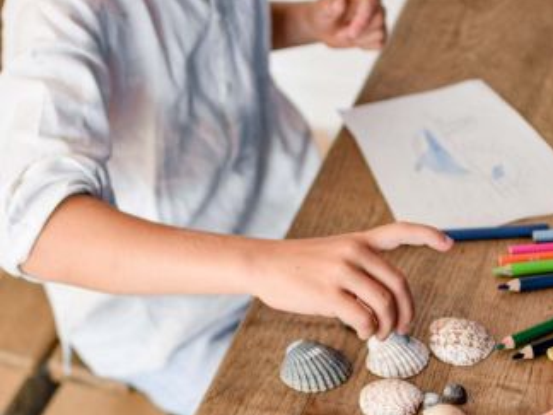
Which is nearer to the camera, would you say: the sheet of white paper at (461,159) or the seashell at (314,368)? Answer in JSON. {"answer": "seashell"}
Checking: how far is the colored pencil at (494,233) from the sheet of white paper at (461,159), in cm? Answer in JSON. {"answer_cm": 12.4}
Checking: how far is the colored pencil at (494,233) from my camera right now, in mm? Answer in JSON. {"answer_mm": 1351}
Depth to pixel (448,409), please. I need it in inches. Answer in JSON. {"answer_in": 46.8}
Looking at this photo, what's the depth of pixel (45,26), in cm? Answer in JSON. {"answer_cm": 135.2}
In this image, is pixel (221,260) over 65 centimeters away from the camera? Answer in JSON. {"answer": true}
